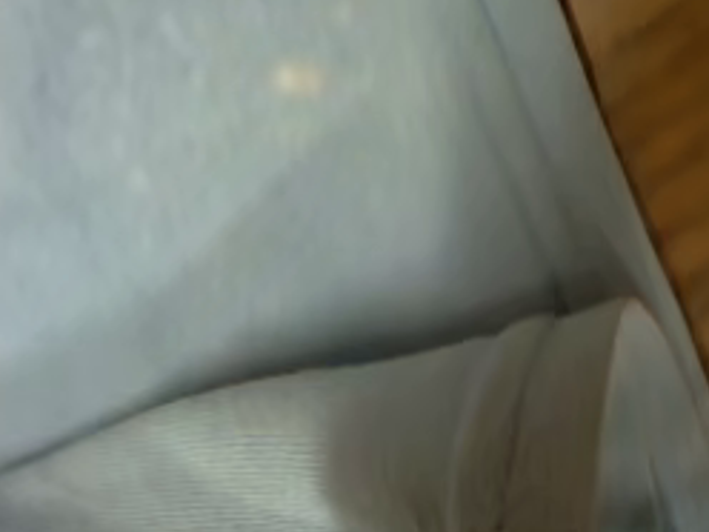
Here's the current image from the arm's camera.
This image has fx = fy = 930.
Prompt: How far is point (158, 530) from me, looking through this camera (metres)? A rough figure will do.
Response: roughly 0.17 m

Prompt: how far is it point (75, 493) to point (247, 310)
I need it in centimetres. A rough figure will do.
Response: roughly 5 cm

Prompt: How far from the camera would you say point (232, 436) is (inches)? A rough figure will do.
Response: roughly 6 in

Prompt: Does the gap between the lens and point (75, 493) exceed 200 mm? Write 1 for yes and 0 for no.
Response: 0

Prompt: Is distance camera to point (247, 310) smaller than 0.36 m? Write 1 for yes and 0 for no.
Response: 1

